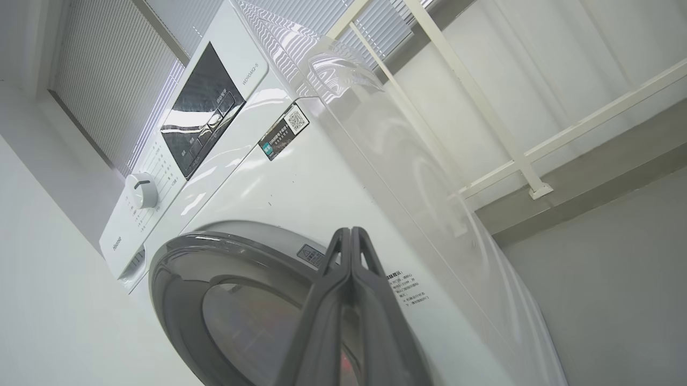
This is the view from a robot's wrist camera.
- What distance is pixel (179, 178) from the camera at?
- About 35.5 cm.
- For the log: distance between pixel (79, 287) and pixel (511, 165)?
- About 208.5 cm.
- pixel (79, 287) vs pixel (511, 165), which is further away
- Pixel (79, 287).
